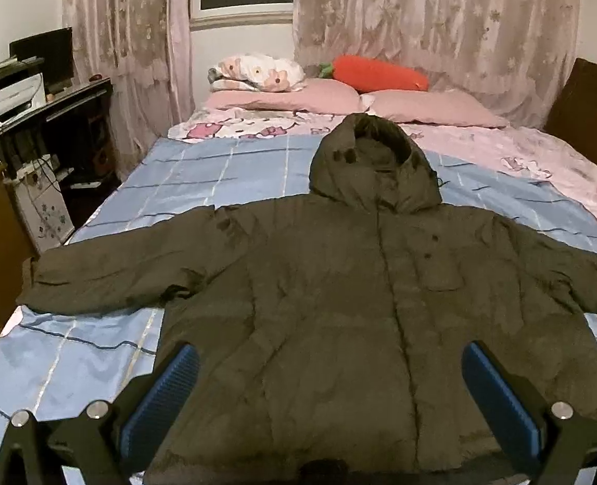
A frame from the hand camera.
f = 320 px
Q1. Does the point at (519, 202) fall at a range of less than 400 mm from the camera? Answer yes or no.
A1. no

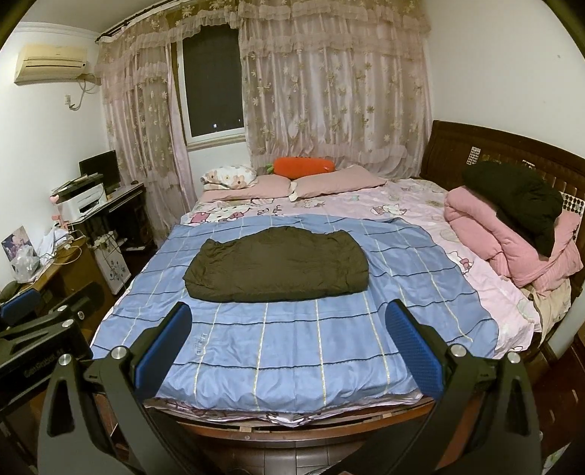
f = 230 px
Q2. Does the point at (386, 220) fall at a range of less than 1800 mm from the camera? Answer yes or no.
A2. yes

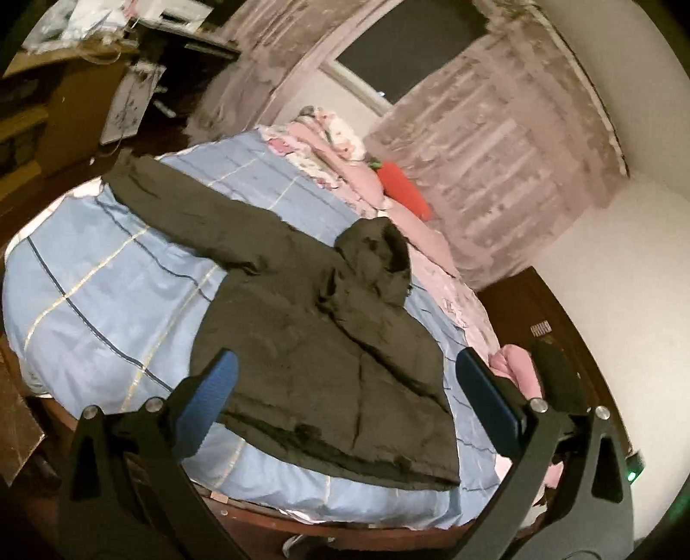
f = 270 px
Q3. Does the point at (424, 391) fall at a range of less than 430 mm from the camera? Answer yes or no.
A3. no

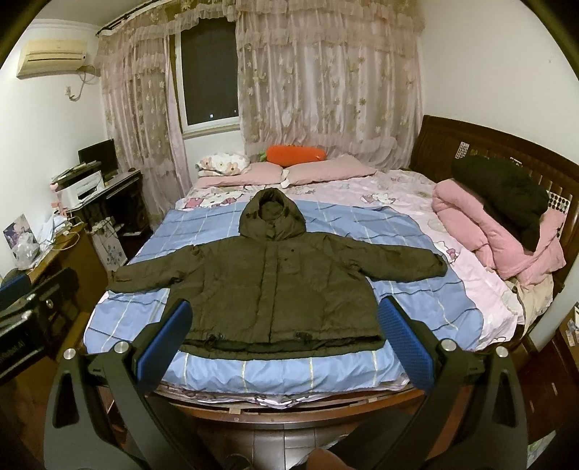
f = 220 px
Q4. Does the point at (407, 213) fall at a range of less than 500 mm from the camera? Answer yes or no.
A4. no

